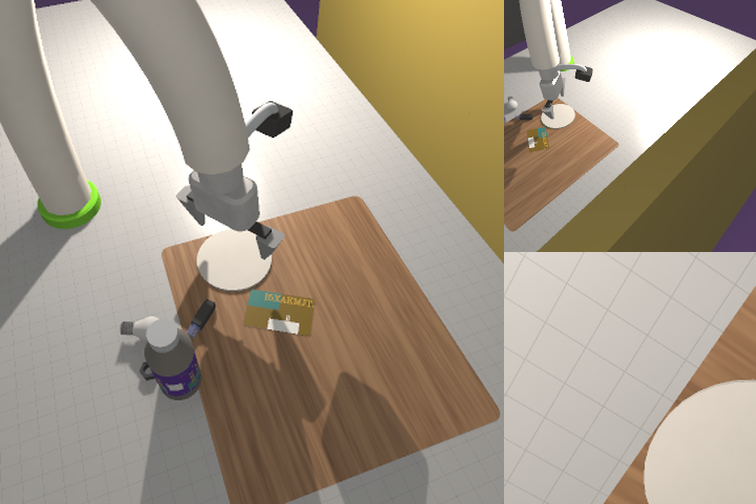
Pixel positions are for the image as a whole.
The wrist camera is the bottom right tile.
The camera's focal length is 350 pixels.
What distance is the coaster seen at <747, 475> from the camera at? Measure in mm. 164
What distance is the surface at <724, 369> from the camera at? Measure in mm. 158
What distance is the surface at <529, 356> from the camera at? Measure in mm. 184
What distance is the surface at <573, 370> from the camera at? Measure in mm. 180
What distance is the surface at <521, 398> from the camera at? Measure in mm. 191
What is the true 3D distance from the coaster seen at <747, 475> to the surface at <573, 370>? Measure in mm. 98
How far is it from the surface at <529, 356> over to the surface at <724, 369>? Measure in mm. 92
